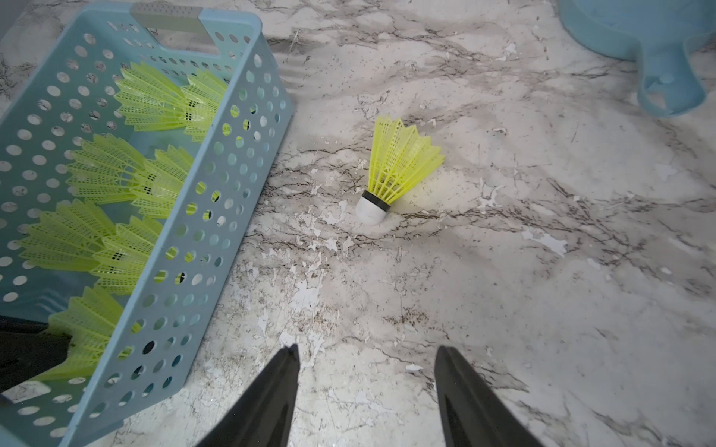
With depth held fixed, what translation aligns the gripper with the light blue storage box at (110, 27), in centimetres?
24.3 cm left, 13.7 cm up.

How much should the claw move across and up or down to aim at the neon yellow shuttlecock at (406, 157), in centimetres?
3.3 cm right, 4.5 cm up.

how much further forward from the gripper tips to the light blue storage box at (110, 27)
I need it in centimetres.
22.9 cm.

How far must the jaws travel forward to reach the level of the neon yellow shuttlecock at (406, 157), in centimetres?
12.5 cm.

